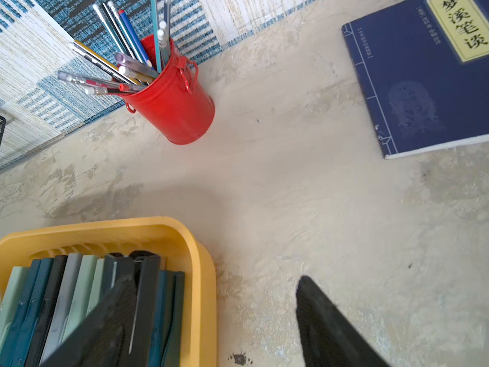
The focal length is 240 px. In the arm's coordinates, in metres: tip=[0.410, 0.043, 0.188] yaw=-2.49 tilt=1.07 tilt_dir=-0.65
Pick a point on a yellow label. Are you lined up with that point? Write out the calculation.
Yellow label: pixel (474, 39)
Spot straight below the gripper: (295, 308)
Gap right in the image: about 0.213 m
Gap up in the image: about 0.215 m
Image right, in the arm's axes = (cos(yaw), sin(yaw)) = (cos(-2.49), sin(-2.49)) = (-0.795, -0.606)
Image up, in the arm's axes = (-sin(yaw), cos(yaw)) = (0.606, -0.795)
Move = gap right * image right + gap up * image up = 0.213 * (-0.795, -0.606) + 0.215 * (0.606, -0.795) = (-0.039, -0.300) m
Target = tip + move = (0.410, 0.043) + (-0.039, -0.300) = (0.371, -0.257) m
Distance to move = sqrt((-0.039)^2 + (-0.300)^2) = 0.303 m
Lined up (within 0.02 m)? 0.303 >= 0.02, so no
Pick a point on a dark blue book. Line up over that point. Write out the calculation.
Dark blue book: pixel (457, 83)
Spot straight below the gripper: (295, 308)
Gap right in the image: about 0.184 m
Gap up in the image: about 0.175 m
Image right, in the arm's axes = (cos(yaw), sin(yaw)) = (cos(-2.49), sin(-2.49)) = (-0.795, -0.606)
Image up, in the arm's axes = (-sin(yaw), cos(yaw)) = (0.606, -0.795)
Move = gap right * image right + gap up * image up = 0.184 * (-0.795, -0.606) + 0.175 * (0.606, -0.795) = (-0.040, -0.251) m
Target = tip + move = (0.410, 0.043) + (-0.040, -0.251) = (0.370, -0.208) m
Distance to move = sqrt((-0.040)^2 + (-0.251)^2) = 0.254 m
Lined up to begin with (within 0.02 m)? 0.254 >= 0.02, so no
